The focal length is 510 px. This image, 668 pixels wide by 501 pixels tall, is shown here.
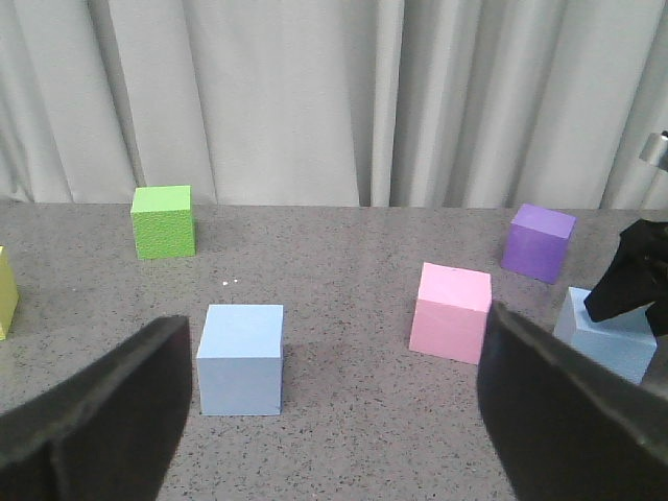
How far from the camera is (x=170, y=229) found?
0.559 m

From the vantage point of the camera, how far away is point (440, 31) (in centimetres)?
62.7

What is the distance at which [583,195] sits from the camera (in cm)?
73.7

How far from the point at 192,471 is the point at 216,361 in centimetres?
7.4

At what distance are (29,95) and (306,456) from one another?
530 millimetres

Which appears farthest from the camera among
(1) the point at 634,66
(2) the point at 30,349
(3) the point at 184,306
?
(1) the point at 634,66

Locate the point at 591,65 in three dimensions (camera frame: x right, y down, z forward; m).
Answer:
(0.326, -0.206, 0.657)

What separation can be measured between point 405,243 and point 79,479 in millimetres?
578

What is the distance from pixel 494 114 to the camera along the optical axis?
0.680 meters

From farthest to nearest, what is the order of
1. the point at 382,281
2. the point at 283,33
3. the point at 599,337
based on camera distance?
the point at 283,33 → the point at 382,281 → the point at 599,337

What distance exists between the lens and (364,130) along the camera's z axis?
2.250ft

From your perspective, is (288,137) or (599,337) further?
(288,137)

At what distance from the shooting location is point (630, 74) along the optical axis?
0.646m

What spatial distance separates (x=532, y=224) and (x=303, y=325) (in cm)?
27.6

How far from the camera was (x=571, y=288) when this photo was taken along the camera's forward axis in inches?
18.12

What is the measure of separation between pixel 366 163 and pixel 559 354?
632 millimetres

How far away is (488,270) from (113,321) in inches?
15.77

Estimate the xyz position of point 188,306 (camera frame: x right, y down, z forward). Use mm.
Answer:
(-144, 78, 506)

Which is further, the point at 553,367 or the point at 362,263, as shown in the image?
the point at 362,263

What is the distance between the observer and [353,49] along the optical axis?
2.086 ft

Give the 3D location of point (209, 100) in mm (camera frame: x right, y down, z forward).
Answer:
(-158, -159, 644)

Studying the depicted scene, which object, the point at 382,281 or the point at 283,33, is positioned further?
the point at 283,33

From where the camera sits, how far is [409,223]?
2.217 ft
